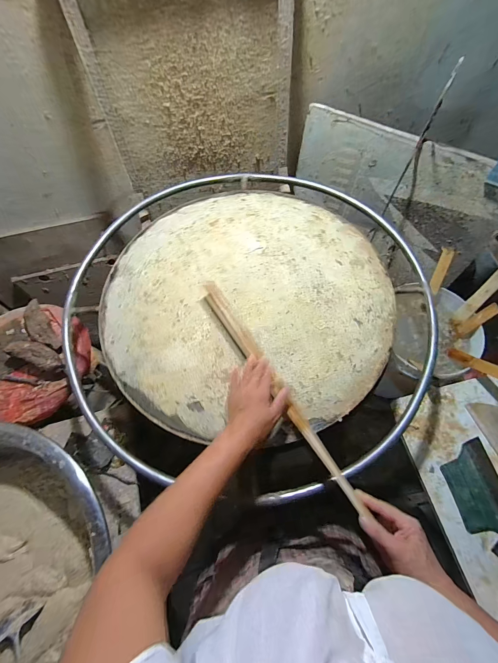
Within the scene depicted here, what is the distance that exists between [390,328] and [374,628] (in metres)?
0.489

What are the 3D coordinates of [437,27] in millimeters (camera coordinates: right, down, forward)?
(497, -803, 799)

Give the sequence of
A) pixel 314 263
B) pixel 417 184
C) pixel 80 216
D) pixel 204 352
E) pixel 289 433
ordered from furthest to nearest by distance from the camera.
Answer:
pixel 80 216
pixel 417 184
pixel 314 263
pixel 204 352
pixel 289 433

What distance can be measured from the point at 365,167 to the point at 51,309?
953 millimetres

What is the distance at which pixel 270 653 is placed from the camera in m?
0.218

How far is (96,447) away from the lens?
2.413 ft

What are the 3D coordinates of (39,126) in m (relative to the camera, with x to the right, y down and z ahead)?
(-0.511, -0.502, 0.739)

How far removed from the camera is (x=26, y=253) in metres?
1.010

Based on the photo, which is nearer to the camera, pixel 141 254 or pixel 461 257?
pixel 141 254

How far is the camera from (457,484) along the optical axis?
26.18 inches

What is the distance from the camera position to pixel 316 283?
680mm

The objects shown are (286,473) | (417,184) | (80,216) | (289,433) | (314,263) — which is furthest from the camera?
(286,473)

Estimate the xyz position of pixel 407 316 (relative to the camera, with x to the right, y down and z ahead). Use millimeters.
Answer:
(467, -45, 894)

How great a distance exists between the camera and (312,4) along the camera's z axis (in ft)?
2.247

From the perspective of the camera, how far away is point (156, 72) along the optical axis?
706 millimetres

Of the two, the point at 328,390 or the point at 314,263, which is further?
the point at 314,263

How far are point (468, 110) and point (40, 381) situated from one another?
157.4 centimetres

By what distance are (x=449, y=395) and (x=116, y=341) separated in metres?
0.804

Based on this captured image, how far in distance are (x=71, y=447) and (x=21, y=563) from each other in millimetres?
228

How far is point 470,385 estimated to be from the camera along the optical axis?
2.507 feet

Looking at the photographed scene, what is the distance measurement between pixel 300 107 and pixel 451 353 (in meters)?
0.812

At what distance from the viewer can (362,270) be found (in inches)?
27.02

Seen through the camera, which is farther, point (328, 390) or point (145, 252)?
point (145, 252)
